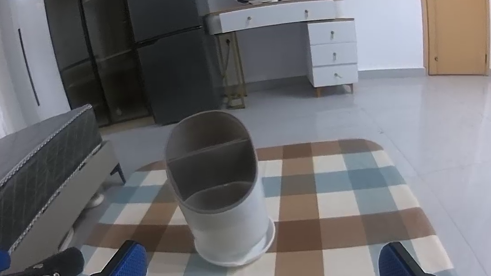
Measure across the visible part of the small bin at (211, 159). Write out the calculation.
Actual size ≈ 20.7 cm
Edges: (198, 113), (237, 266)
Size in pixels = √((237 - 198)² + (266 - 113)²) = 158 px
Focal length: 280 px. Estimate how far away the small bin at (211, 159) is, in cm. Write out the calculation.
Distance = focal length × actual size / size in pixels = 280 × 20.7 / 158 = 36.7 cm
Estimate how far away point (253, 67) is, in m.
2.335
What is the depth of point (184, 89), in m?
1.859
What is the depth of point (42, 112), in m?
1.965
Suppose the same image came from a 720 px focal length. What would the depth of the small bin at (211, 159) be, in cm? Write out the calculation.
Distance = focal length × actual size / size in pixels = 720 × 20.7 / 158 = 94.3 cm
